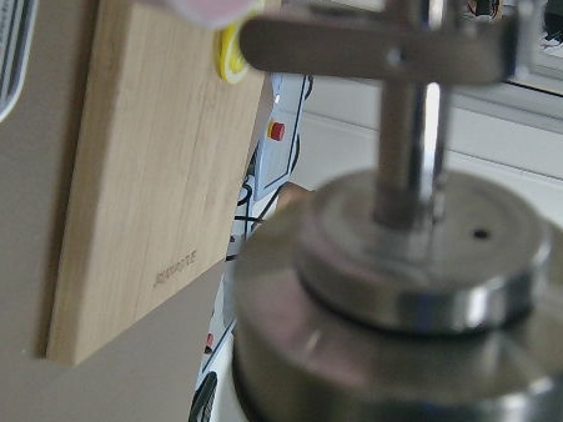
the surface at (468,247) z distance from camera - 13.7 centimetres.
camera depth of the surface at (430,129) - 13.1 centimetres.
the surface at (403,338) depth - 13.0 centimetres.
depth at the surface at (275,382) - 13.6 centimetres.
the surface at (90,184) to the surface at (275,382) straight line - 18.5 centimetres.
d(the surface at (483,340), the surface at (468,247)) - 2.2 centimetres.
